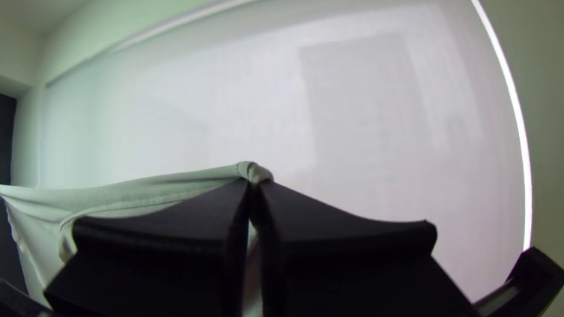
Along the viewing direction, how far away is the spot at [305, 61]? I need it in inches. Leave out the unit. 24.0
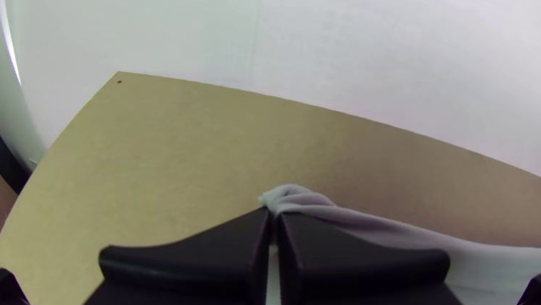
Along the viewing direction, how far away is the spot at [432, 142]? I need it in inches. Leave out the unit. 12.4
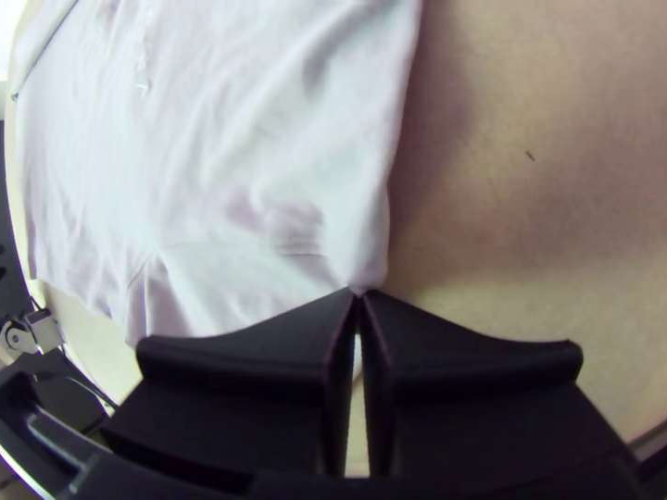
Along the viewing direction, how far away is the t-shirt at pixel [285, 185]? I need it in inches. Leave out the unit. 4.5
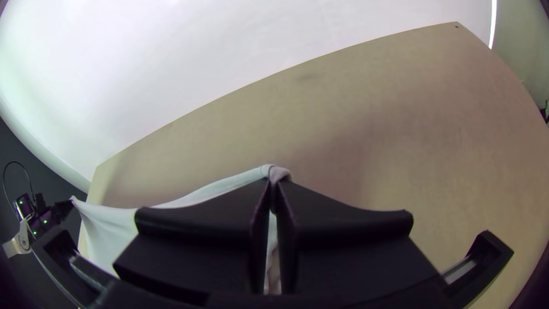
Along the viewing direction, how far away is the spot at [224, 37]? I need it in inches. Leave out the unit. 10.9
